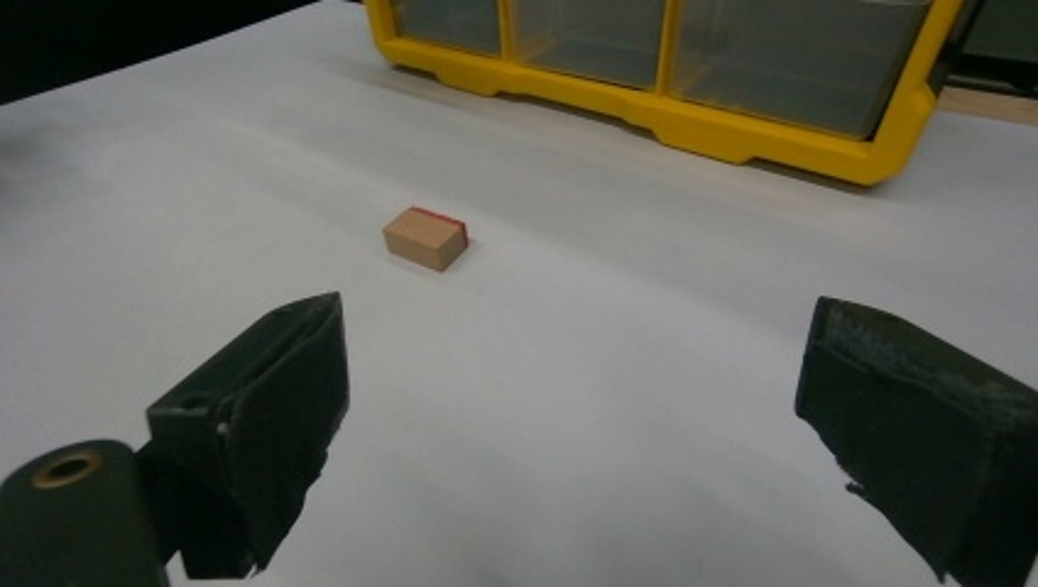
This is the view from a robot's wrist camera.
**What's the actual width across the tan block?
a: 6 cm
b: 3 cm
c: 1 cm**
b

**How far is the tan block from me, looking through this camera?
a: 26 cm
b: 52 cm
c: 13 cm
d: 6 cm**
a

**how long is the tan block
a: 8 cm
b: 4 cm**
b

